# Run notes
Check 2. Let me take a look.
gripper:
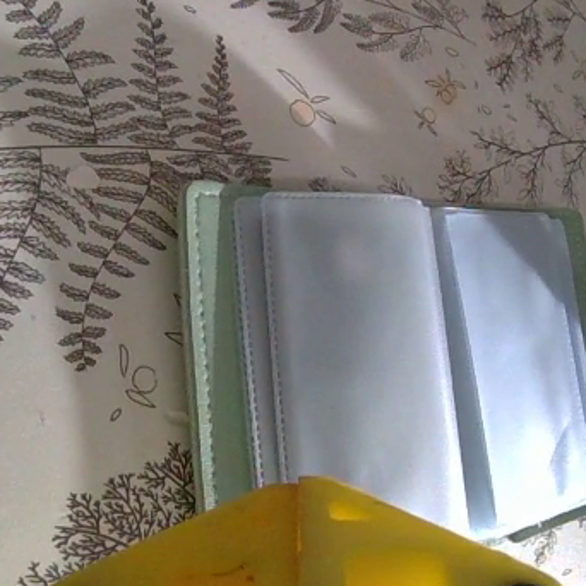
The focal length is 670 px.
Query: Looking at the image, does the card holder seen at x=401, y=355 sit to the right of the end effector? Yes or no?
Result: yes
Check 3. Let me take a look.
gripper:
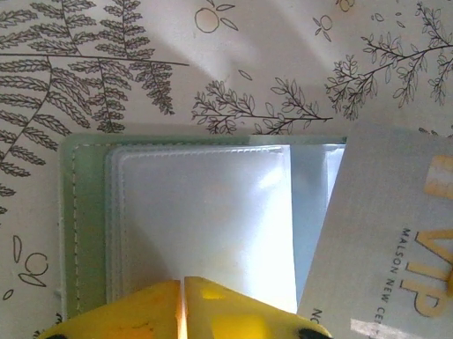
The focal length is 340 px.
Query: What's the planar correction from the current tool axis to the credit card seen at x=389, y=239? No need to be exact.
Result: 59 millimetres right, then 12 millimetres up
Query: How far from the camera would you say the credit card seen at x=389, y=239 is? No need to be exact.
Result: 97 millimetres
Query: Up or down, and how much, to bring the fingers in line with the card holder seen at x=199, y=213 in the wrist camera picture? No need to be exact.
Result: 15 millimetres up
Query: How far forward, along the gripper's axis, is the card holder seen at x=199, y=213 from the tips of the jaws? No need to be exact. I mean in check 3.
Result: 17 millimetres
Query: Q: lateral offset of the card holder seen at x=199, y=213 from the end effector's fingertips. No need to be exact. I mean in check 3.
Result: 5 millimetres right
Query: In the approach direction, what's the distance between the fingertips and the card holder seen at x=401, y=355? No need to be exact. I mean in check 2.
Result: 76 millimetres
